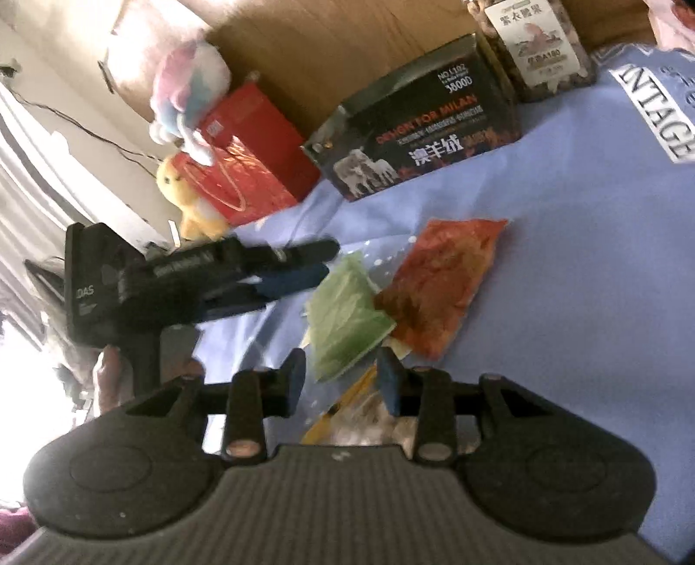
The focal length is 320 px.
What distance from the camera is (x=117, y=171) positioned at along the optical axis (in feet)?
2.218

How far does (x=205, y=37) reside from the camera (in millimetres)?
393

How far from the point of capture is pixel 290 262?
182mm

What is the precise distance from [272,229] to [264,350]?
233 millimetres

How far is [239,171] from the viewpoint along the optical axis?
0.469 metres

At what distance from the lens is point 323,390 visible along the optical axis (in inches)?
7.77

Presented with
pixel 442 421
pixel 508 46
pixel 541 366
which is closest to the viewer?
pixel 442 421

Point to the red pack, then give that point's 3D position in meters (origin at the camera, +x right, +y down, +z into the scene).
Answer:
(443, 287), at (0.059, 0.005, 0.173)

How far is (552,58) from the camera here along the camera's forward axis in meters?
0.194

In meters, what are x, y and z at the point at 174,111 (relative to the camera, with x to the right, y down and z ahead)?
(-0.235, -0.240, 0.375)

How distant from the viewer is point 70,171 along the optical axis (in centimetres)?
66.5

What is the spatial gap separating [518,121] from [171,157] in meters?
0.599

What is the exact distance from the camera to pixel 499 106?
206 millimetres

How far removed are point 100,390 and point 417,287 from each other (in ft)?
0.673

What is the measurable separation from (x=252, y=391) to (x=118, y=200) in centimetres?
86.4

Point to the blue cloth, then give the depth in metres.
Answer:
[565, 217], 0.143 metres

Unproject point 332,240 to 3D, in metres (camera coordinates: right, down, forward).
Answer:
(-0.003, -0.023, 0.196)

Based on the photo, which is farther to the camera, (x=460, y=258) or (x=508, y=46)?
(x=508, y=46)

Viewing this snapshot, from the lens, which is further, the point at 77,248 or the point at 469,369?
the point at 77,248
